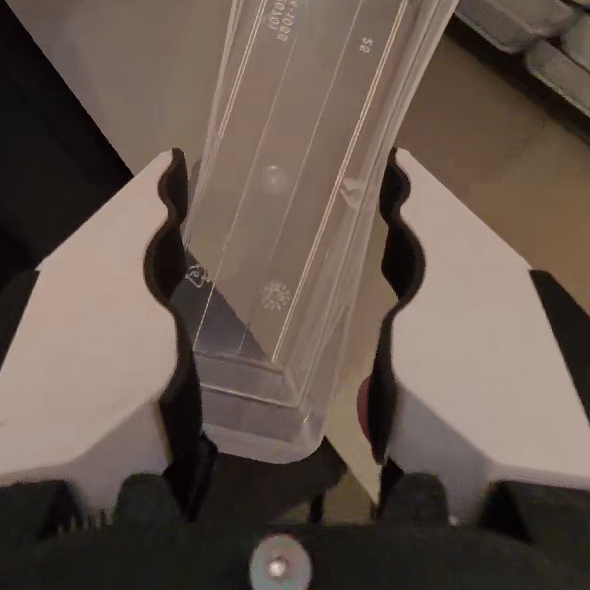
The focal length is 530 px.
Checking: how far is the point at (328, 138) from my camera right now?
around 0.138 m

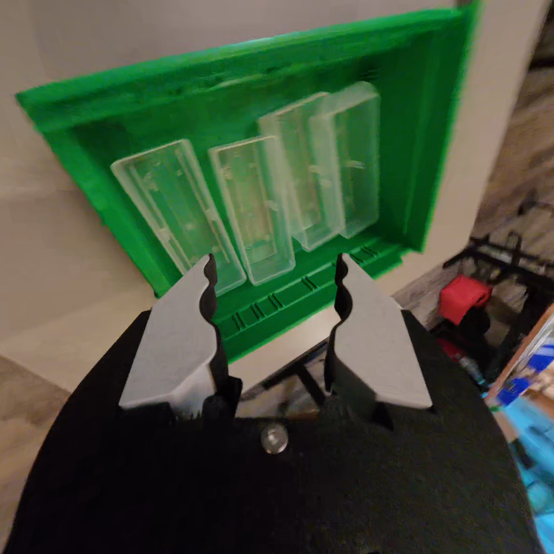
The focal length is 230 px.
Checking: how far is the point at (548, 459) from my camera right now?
around 4.100 m

